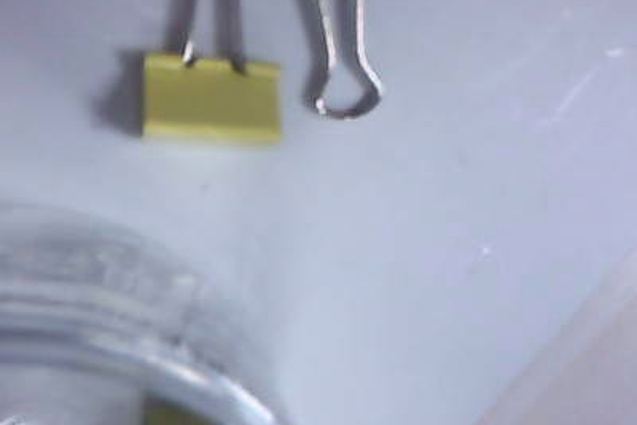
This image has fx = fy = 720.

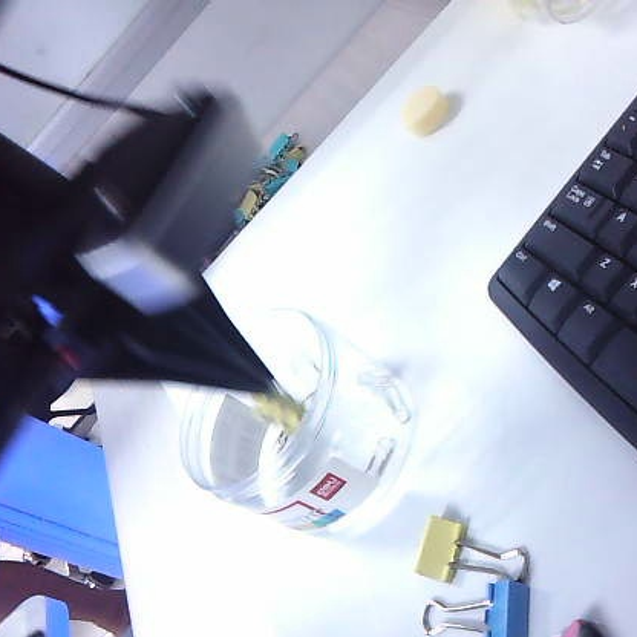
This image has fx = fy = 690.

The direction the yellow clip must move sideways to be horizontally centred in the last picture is left.
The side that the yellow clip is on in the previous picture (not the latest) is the left.
